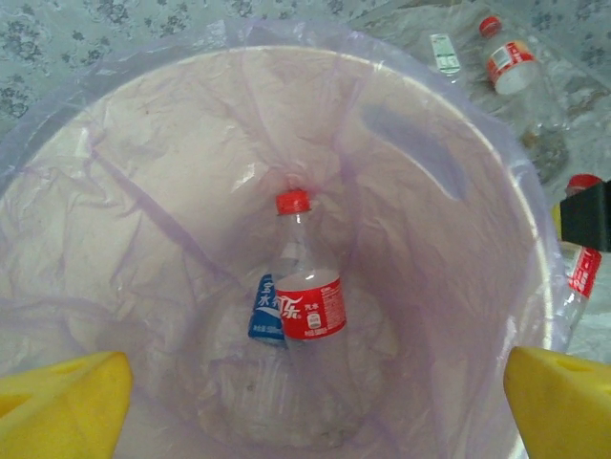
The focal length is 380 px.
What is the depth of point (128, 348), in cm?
28.0
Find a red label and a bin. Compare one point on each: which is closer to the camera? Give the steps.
Red label: pixel (312, 315), depth ≈ 32.7 cm
Bin: pixel (145, 172), depth ≈ 25.2 cm
Comparison: 25.2 < 32.7
Closer to the camera: bin
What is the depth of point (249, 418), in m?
0.404
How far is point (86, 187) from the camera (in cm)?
22.2
